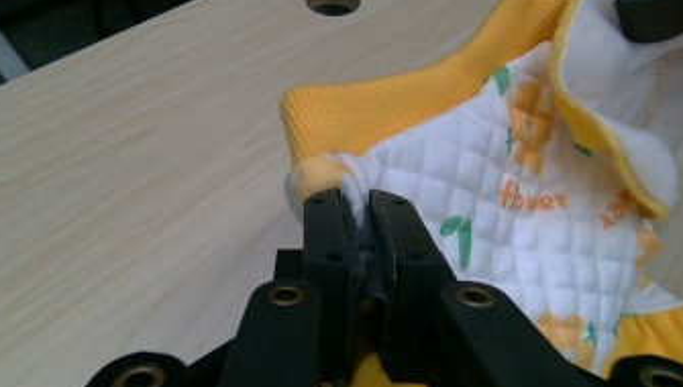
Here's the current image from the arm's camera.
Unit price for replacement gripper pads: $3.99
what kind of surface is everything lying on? A light wood-grain tabletop
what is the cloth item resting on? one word Table
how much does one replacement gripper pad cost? $3.99
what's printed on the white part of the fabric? Orange flowers, green leaves and lettering
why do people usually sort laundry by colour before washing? So dye from darker clothes doesn't run and stain the lighter ones.
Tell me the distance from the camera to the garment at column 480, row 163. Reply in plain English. It's about 12.4 cm away.
